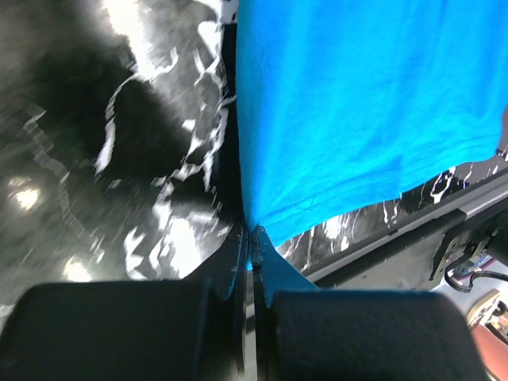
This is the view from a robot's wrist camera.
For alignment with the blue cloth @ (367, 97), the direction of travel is right.
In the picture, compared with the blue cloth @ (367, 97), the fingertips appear lower.
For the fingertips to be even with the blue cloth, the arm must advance 5 cm.
